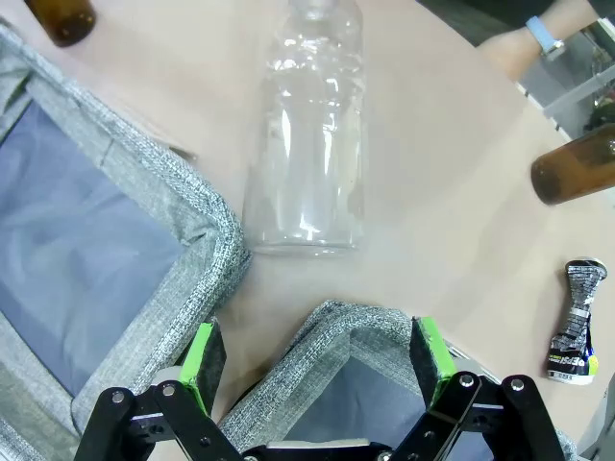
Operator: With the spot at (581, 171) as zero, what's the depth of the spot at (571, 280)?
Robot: 37 mm
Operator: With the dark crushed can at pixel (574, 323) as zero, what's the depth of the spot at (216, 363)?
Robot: -137 mm
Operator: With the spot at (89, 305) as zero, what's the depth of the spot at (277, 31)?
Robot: 60 mm
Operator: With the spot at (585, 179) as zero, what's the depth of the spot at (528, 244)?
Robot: 57 mm
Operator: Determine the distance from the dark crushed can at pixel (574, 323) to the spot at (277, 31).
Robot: 406 mm
